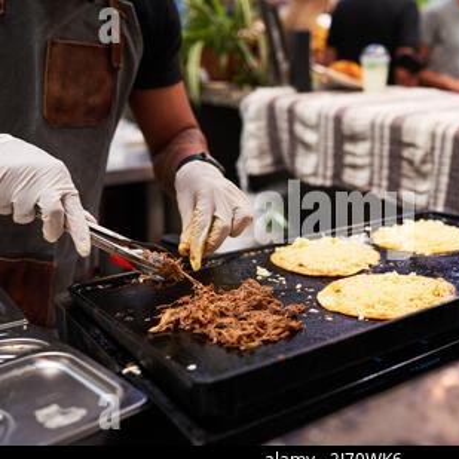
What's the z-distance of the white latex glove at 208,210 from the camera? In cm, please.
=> 129.7 cm
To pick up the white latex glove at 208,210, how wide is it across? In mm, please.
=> 103 mm
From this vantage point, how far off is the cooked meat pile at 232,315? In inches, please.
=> 43.8 in
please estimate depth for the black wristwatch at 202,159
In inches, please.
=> 56.5 in
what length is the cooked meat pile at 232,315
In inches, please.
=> 6.7 in
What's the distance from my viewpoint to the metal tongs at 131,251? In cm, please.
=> 114.5 cm
